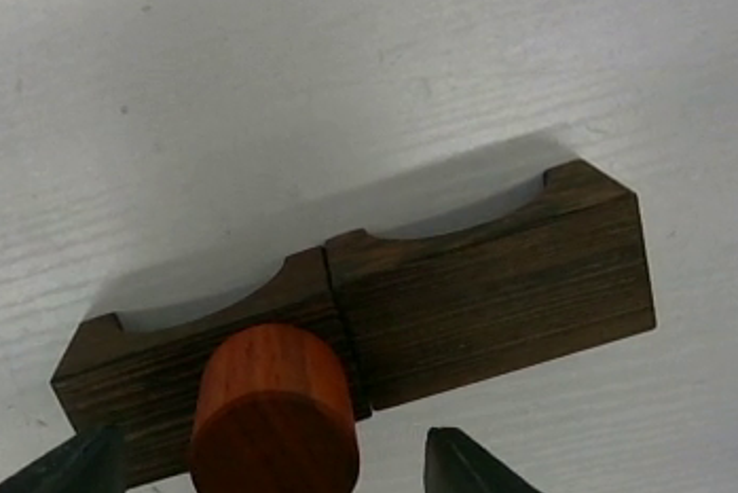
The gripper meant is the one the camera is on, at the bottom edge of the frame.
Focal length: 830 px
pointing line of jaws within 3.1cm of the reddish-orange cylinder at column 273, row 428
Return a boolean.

True

